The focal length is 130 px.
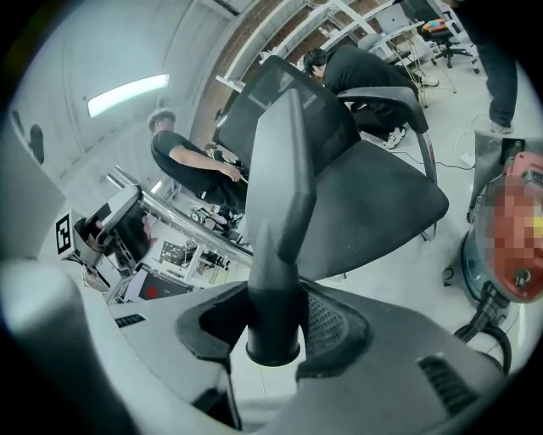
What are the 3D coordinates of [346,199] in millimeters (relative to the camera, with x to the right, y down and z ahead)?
(241, -69, 400)

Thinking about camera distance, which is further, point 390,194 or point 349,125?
point 349,125

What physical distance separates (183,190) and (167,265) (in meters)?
4.30

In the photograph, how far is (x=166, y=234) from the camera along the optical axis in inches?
155.18

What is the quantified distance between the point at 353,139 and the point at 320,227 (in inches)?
16.12

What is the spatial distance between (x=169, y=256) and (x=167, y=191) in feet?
12.40

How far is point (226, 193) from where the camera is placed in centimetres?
105.8

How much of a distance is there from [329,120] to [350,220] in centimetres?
38.0

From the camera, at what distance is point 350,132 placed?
41.5 cm

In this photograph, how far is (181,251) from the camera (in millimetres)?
1429

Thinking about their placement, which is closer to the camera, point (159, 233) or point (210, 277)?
point (210, 277)

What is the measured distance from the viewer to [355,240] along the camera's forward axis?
0.31m

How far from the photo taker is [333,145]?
0.48 m

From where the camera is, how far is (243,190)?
1107mm

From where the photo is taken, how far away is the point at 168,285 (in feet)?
12.66

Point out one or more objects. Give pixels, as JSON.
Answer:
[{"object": "nozzle", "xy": [282, 195]}]

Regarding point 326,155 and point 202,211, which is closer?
point 326,155

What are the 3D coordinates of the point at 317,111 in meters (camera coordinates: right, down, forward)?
(0.160, -0.406, 0.387)
